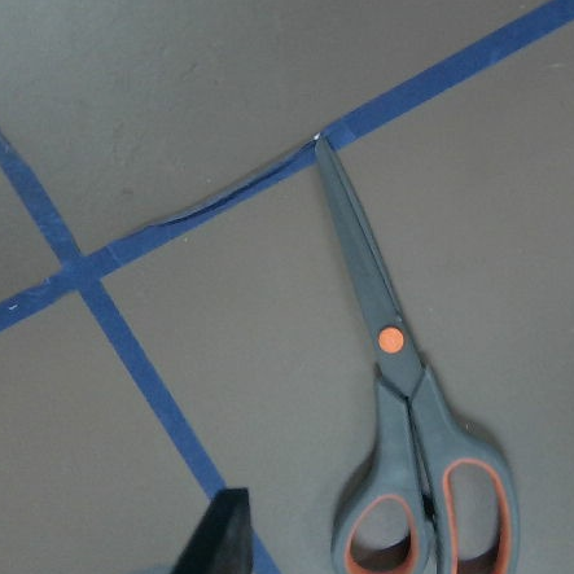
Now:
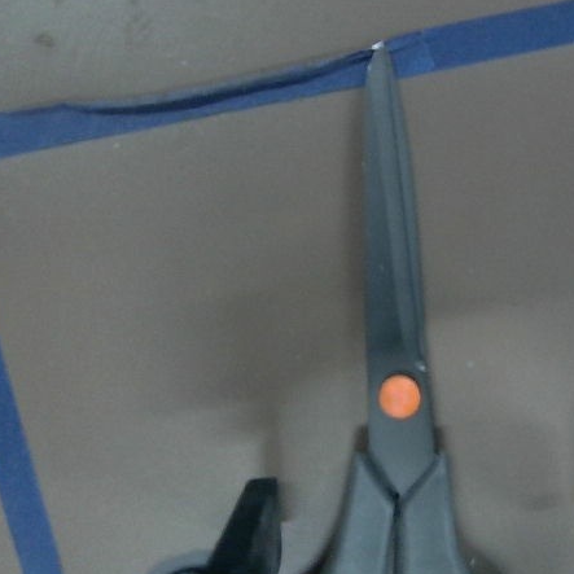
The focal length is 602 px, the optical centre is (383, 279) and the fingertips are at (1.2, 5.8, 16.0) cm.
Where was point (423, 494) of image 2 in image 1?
[421, 392]
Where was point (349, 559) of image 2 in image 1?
[387, 439]
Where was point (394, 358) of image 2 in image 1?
[381, 318]
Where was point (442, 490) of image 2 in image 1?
[432, 387]
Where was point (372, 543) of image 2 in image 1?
[399, 427]
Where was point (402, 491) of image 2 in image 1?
[409, 394]
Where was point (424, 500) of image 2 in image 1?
[423, 396]
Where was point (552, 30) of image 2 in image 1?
[420, 92]
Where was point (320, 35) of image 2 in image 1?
[282, 140]
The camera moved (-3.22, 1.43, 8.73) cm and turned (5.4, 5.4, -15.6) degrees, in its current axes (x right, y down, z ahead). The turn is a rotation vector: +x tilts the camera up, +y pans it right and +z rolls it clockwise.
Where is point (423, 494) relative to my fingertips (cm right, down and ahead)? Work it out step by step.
Match in image 1: (421, 392)
Lens distortion: small
Without the rotation = (421, 392) rotated by (-5.4, -5.4, 15.6) degrees = (325, 450)
Parallax in x = 325 - 423 = -98 px
Pixels from centre = 325 - 383 = -58 px
Depth = (focal length * move right - pixels from centre * move ahead) / parallax = (602 * (-3.22) - (-58) * 8.73) / (-98) = (-1938.44 - (-506.34)) / (-98) = -1432.1 / (-98) = 14.6 cm
Right of the camera = (x - centre x) * depth / focal length = (423 - 383) * 14.6 / 602 = 1.0 cm
Down from the camera = (y - centre y) * depth / focal length = (494 - 279) * 14.6 / 602 = 5.2 cm
Offset = (right, down, depth) - fingertips = (1.0, 5.2, 14.6) - (1.2, 5.8, 16.0) = (-0.2, -0.6, -1.4) cm
If I closed now, would that point be between the fingertips? yes
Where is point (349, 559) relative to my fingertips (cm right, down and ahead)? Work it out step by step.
Match in image 1: (387, 439)
Lens distortion: small
Without the rotation = (387, 439) rotated by (-5.4, -5.4, 15.6) degrees = (277, 489)
Parallax in x = 277 - 349 = -72 px
Pixels from centre = 277 - 383 = -106 px
Depth = (focal length * move right - pixels from centre * move ahead) / parallax = (602 * (-3.22) - (-106) * 8.73) / (-72) = (-1938.44 - (-925.38)) / (-72) = -1013.06 / (-72) = 14.1 cm
Right of the camera = (x - centre x) * depth / focal length = (349 - 383) * 14.1 / 602 = -0.8 cm
Down from the camera = (y - centre y) * depth / focal length = (559 - 279) * 14.1 / 602 = 6.6 cm
Offset = (right, down, depth) - fingertips = (-0.8, 6.6, 14.1) - (1.2, 5.8, 16.0) = (-2.0, 0.8, -1.9) cm
If I closed now, would that point be between the fingertips? maybe
